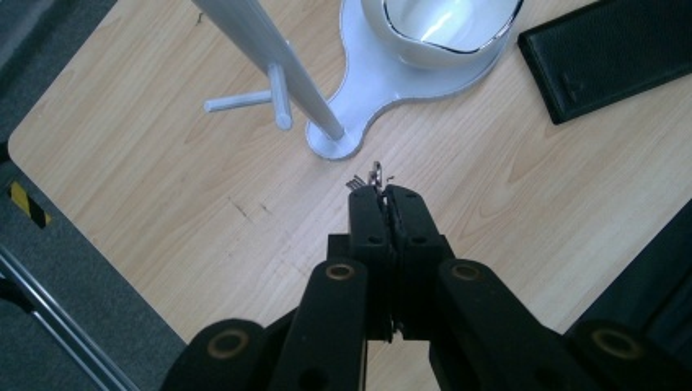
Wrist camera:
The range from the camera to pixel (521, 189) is 33.9 cm.
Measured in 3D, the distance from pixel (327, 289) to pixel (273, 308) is 32.6 cm.
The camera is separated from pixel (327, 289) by 6.7 cm.
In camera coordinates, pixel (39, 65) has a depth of 113.2 cm.
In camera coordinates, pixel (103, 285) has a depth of 107.9 cm.
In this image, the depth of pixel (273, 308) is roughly 36.8 cm.
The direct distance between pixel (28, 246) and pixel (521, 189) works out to 143.5 cm.
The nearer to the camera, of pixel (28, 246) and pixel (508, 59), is pixel (508, 59).
